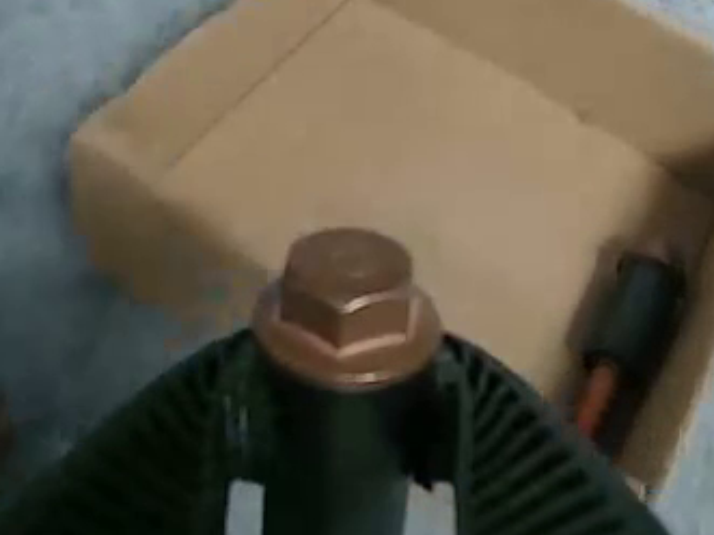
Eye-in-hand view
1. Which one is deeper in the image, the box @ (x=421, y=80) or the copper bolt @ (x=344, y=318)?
The box
